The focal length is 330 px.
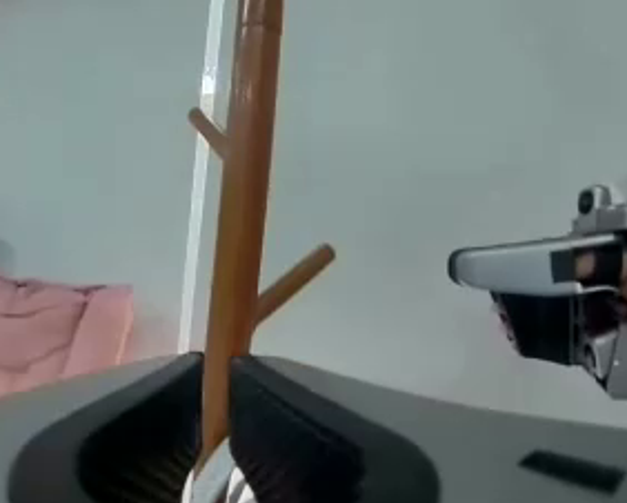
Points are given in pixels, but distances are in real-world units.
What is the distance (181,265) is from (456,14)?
0.832 m

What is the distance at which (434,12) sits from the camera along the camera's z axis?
0.587 metres

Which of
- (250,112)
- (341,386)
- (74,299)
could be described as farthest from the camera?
(74,299)

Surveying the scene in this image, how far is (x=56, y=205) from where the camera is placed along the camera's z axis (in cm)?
92.0

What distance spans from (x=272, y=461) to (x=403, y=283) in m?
0.609

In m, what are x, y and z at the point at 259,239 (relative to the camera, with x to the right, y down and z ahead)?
(-0.035, -0.008, 0.222)

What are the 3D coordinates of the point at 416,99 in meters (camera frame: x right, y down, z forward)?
(0.211, -0.282, 0.622)

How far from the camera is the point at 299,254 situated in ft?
2.357

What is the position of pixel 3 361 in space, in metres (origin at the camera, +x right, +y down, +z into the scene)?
(-0.722, 0.314, 0.590)

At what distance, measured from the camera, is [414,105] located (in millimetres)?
625

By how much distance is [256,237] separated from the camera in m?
0.220

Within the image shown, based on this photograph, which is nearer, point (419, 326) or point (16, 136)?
point (419, 326)

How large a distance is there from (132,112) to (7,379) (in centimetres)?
80.3

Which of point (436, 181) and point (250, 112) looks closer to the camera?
point (250, 112)

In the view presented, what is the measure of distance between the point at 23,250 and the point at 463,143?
4.860ft

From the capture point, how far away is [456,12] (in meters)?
0.577

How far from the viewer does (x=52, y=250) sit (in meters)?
0.945

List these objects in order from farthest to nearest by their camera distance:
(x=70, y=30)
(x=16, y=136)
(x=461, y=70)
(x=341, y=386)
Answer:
1. (x=16, y=136)
2. (x=70, y=30)
3. (x=461, y=70)
4. (x=341, y=386)

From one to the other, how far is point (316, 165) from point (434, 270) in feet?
0.999

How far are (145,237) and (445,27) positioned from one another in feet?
2.818

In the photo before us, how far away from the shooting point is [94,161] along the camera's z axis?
848mm

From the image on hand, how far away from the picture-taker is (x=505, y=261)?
0.204 m

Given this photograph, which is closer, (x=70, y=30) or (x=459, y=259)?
(x=459, y=259)
